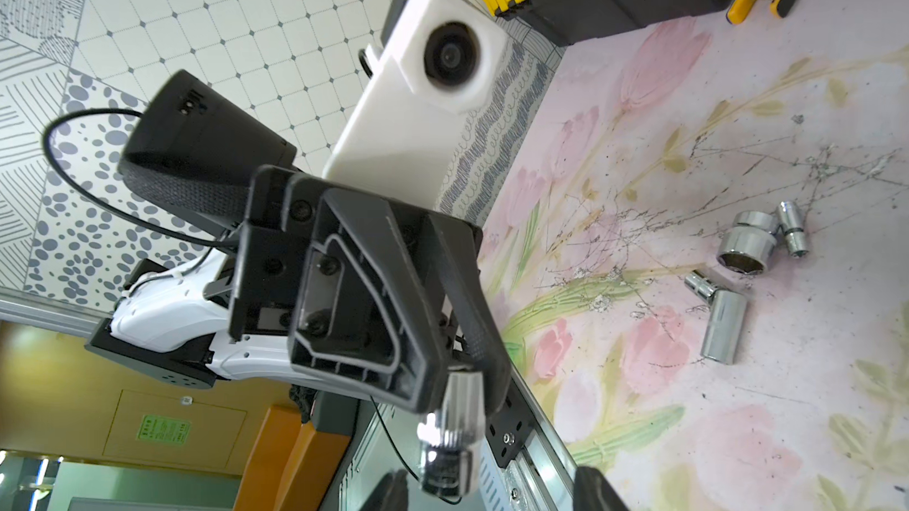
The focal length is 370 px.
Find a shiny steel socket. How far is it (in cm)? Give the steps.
Pixel: (796, 239)
Edge pixels: (785, 201), (801, 257)
Size in the image = √((801 - 785)² + (257 - 201)²) = 58 px
Actual size ≈ 3.9 cm
Depth = focal length × actual size / size in the image = 370 × 3.9 / 58 = 24.9 cm
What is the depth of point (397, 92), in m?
0.140
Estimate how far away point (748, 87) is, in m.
0.317
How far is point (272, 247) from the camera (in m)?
0.138
